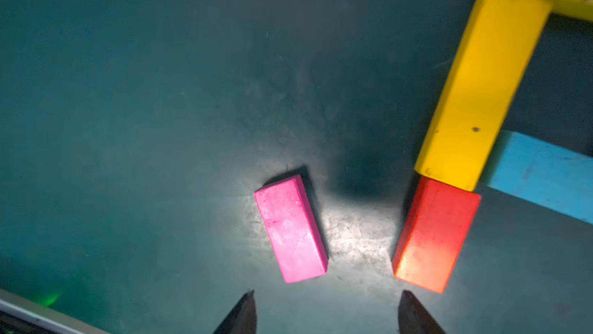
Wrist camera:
Input: From this photo, how wide is the magenta block seen at (282, 201)? (Unit: m) Format: JSON
Output: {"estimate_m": 0.031}
Input: The magenta block seen at (282, 201) — how long is it? (Unit: m) Format: JSON
Output: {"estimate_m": 0.060}
Input: I need the length of the red block seen at (441, 215). (Unit: m) Format: JSON
Output: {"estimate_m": 0.058}
Input: What's the depth to the red block seen at (441, 215)? (Unit: m) Format: JSON
Output: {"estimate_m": 0.136}
Input: How far from the camera would you say the magenta block seen at (282, 201) is? (Unit: m) Format: JSON
Output: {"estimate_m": 0.146}
